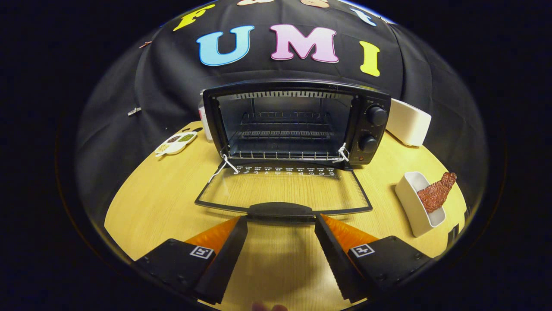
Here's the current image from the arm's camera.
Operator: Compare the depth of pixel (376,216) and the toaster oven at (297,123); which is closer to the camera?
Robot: Pixel (376,216)
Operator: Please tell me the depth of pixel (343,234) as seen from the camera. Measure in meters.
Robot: 0.095 m
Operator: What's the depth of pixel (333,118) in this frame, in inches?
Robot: 12.1 in
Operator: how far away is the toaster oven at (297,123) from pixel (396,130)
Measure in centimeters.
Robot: 39.0 cm
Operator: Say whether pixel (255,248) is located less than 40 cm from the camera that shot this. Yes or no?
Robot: Yes
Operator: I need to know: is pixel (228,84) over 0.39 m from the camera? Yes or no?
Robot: No
